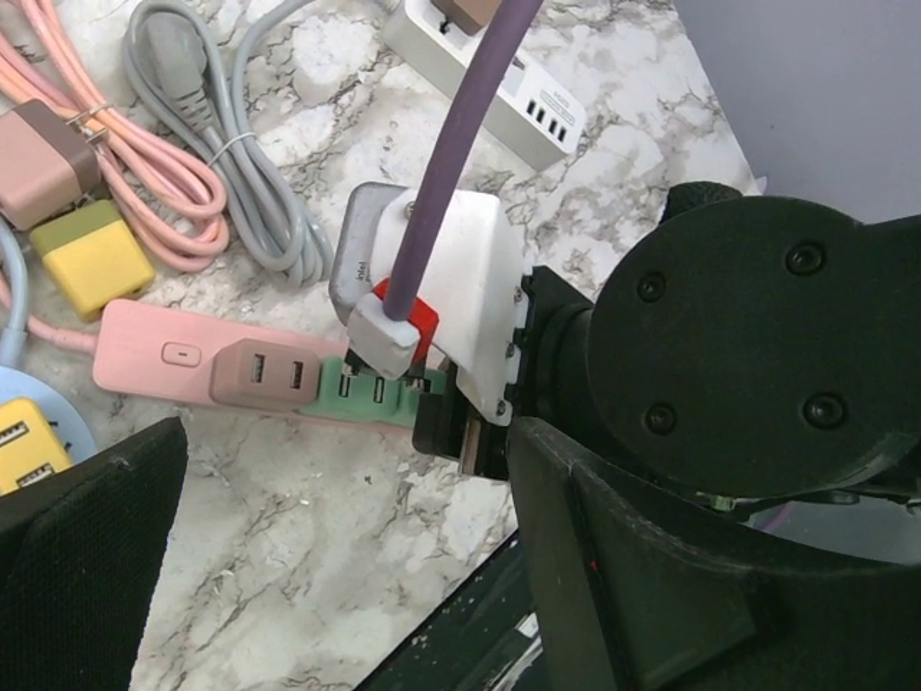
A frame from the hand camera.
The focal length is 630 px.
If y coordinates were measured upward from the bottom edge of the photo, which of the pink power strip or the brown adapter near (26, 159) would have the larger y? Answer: the brown adapter
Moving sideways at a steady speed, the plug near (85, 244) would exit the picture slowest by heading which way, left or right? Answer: right
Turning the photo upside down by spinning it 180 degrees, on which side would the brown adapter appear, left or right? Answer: right
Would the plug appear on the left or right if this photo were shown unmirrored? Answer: left
